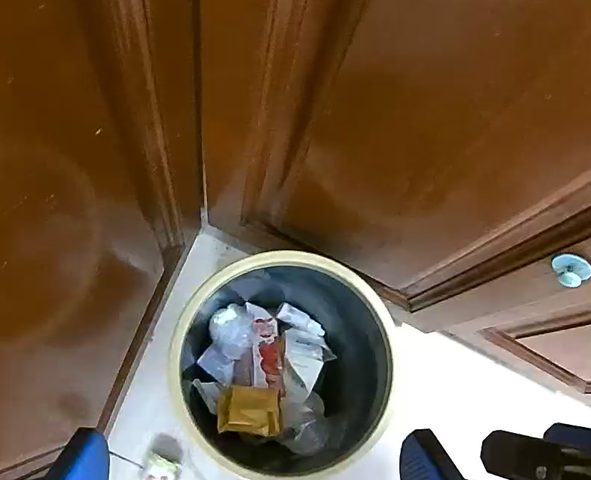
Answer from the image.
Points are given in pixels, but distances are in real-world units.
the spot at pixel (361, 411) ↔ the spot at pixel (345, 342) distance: 3.9 in.
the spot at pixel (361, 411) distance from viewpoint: 19.6 in.
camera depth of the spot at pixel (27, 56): 5.4 in.
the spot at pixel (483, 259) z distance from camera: 16.4 in.
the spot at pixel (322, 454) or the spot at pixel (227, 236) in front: The spot at pixel (322, 454).
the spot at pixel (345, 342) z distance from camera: 22.4 in.
